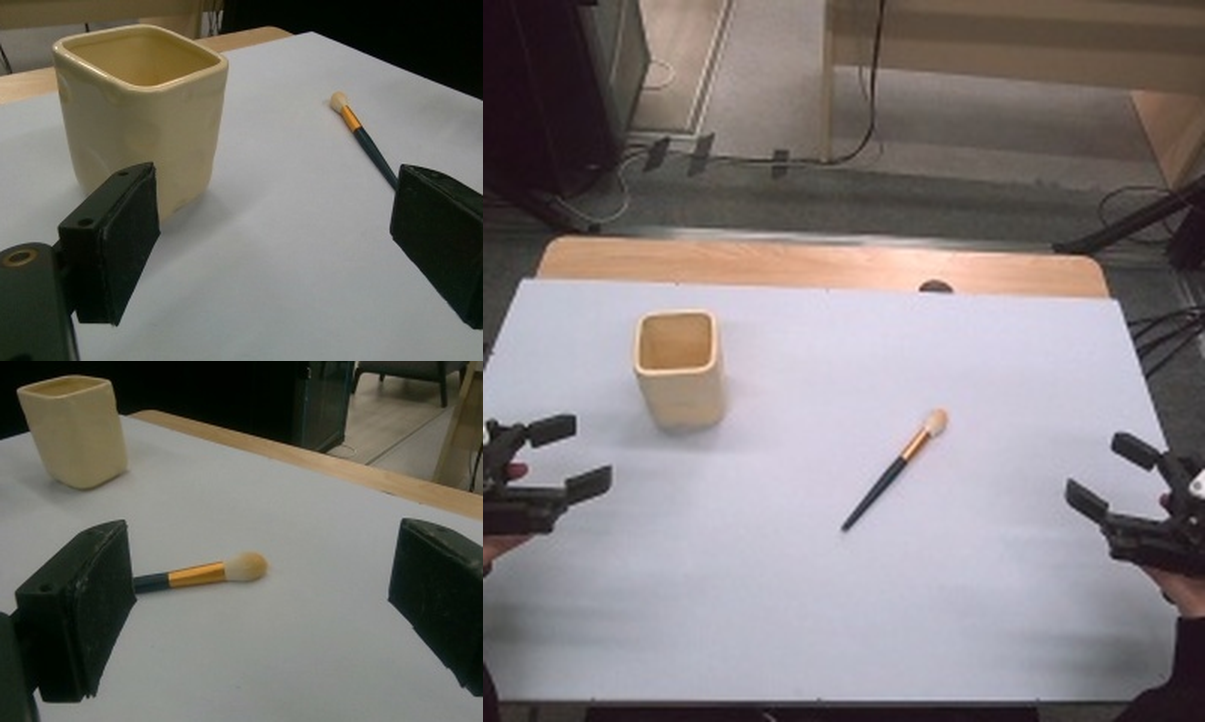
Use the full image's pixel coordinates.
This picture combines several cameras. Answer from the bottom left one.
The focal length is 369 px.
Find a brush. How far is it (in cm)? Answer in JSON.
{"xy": [205, 574], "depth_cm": 29.8}
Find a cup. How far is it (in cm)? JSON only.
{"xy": [74, 429], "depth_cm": 39.5}
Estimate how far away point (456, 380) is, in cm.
346.5
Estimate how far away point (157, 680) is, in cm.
23.2
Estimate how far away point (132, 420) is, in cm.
65.5
